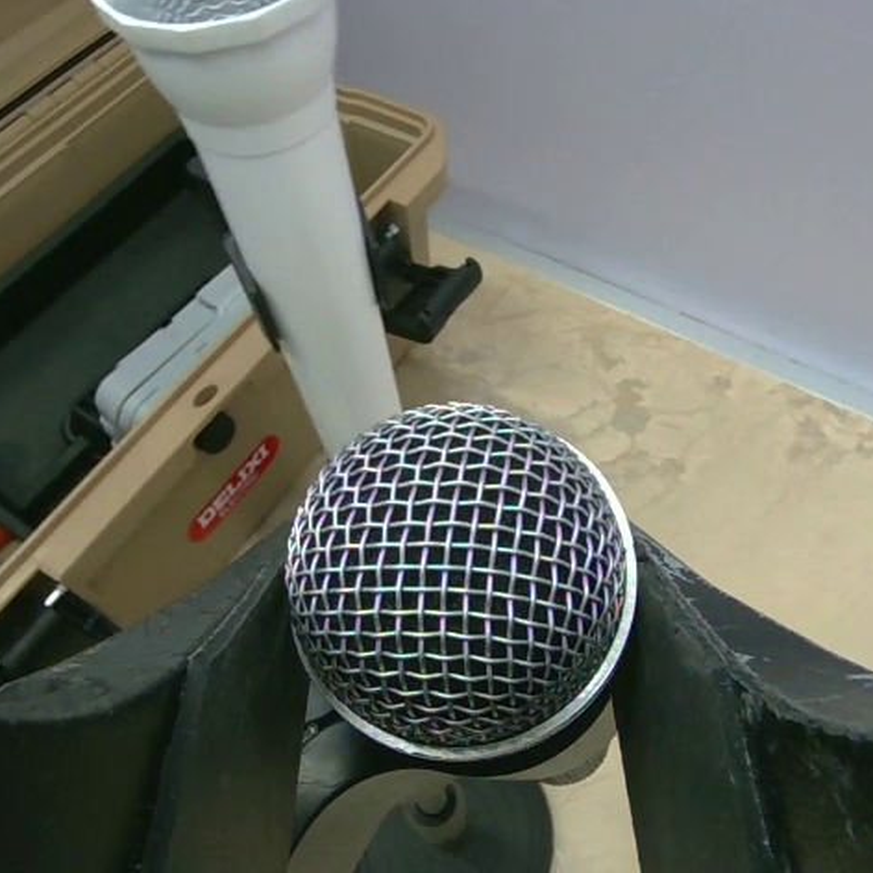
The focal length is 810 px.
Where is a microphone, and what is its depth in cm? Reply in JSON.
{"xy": [461, 568], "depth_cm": 10.5}
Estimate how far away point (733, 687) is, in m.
0.07
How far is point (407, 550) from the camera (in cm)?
10.6
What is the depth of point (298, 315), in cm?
22.6
